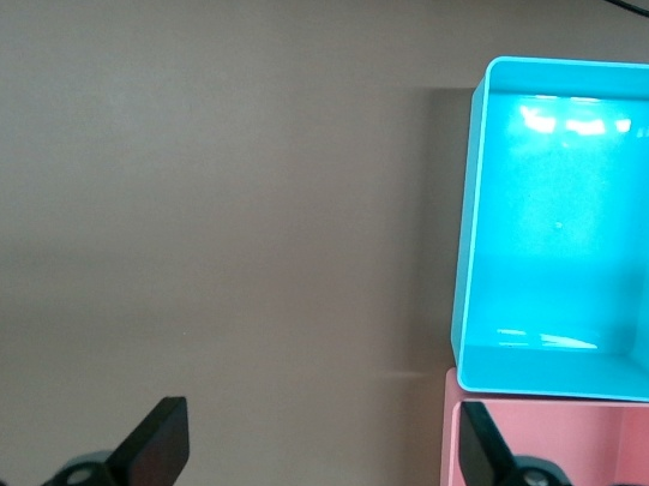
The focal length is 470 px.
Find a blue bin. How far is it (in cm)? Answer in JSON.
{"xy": [601, 179], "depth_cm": 52.2}
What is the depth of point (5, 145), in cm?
53.5
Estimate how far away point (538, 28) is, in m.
0.50
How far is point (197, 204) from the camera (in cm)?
53.9
